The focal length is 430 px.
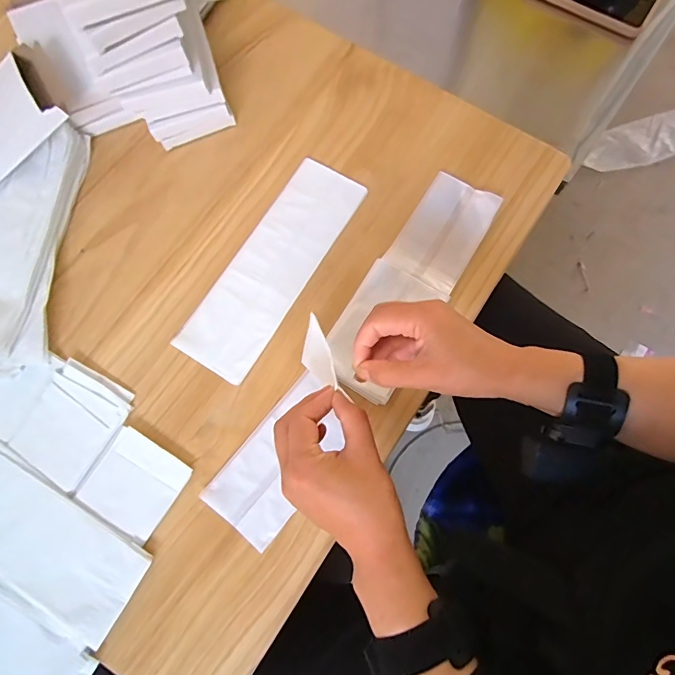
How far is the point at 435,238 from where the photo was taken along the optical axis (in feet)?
1.507

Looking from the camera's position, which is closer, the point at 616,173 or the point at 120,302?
the point at 120,302

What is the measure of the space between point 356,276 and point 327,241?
0.168 feet

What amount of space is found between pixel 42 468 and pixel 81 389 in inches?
3.15

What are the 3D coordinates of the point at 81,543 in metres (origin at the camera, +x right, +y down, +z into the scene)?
(-0.230, 0.186, 0.392)

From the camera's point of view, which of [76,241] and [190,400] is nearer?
[190,400]

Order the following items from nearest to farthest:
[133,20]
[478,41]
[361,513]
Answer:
[361,513] < [133,20] < [478,41]

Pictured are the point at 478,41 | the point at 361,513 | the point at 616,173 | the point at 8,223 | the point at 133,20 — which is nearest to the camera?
the point at 361,513

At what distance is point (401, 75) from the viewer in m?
0.512

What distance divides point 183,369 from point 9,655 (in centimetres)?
27.5

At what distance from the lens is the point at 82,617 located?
1.231 ft

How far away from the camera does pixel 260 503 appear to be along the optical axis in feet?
1.306

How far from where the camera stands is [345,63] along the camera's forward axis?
0.523m

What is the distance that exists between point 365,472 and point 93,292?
1.187 ft

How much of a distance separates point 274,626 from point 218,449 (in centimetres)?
16.2

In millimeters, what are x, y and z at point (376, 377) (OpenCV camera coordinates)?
(29, 29, 312)

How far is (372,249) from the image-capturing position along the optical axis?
45.9cm

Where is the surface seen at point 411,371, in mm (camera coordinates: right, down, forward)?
(52, 24, 303)

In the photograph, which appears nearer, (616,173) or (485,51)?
(485,51)

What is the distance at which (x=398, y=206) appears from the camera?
47.3 centimetres

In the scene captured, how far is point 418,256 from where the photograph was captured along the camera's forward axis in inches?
17.80

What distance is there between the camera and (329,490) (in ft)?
0.906

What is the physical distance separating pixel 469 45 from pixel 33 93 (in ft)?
1.877
